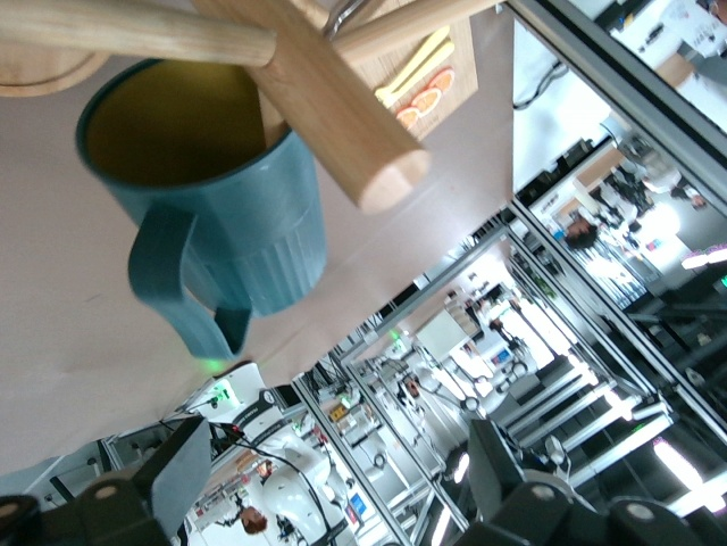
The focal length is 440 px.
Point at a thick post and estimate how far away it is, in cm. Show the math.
Pixel: (342, 120)
Edges: (281, 114), (345, 61)
Span in pixels = sqrt((345 - 281)^2 + (114 - 61)^2) = 83 px
True span ≈ 2.2 cm
Depth = focal length * true span / span in pixels = 440 * 2.2 / 83 = 11.7 cm
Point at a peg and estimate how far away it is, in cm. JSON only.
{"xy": [138, 34], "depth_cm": 8.6}
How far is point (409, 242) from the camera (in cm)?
130.9
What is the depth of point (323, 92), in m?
0.115
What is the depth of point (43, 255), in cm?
45.5
